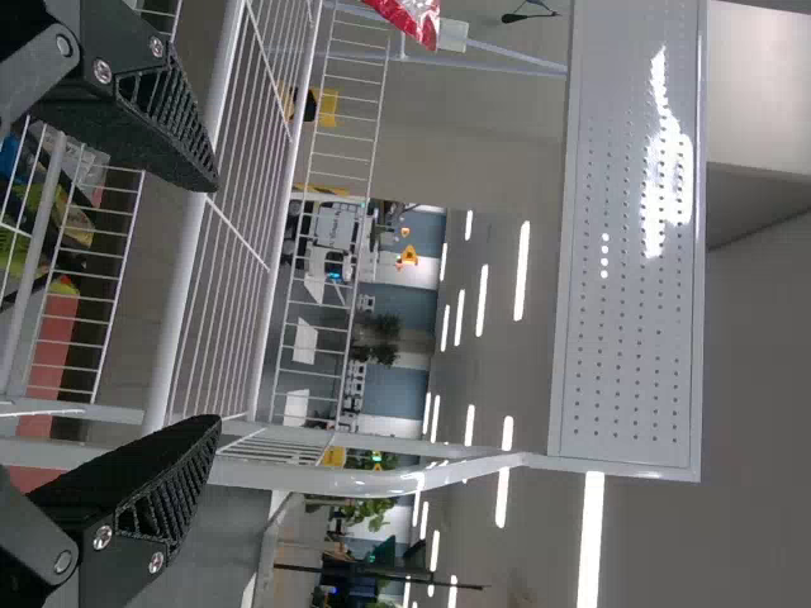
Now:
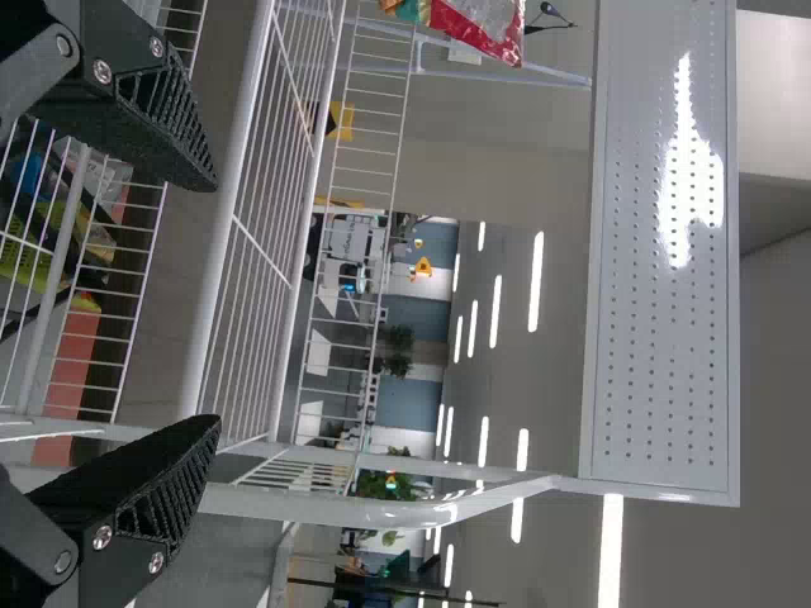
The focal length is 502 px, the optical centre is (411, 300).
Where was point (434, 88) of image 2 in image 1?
[413, 75]
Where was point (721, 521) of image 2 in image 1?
[696, 503]
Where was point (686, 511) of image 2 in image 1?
[664, 490]
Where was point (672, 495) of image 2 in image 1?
[642, 473]
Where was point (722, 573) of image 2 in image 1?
[697, 553]
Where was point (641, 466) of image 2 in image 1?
[608, 444]
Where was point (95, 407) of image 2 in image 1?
[75, 388]
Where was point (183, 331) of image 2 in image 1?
[163, 314]
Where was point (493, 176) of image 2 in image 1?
[477, 165]
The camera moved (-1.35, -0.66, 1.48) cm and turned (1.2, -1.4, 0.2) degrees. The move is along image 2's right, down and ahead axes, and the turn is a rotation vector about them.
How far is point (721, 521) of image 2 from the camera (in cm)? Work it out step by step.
In image 1: (696, 503)
Lens distortion: small
With the camera's turn undone = (696, 503) rotated by (-1.2, 1.4, -0.2) degrees = (716, 517)
Parallax in x = 716 - 721 = -5 px, too small to triangulate
Depth: about 236.8 cm
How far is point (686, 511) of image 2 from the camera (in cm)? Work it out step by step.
In image 1: (664, 490)
Lens distortion: small
With the camera's turn undone = (664, 490) rotated by (-1.2, 1.4, -0.2) degrees = (682, 504)
Parallax in y = 504 - 511 = -7 px, too small to triangulate
Depth: about 264.6 cm
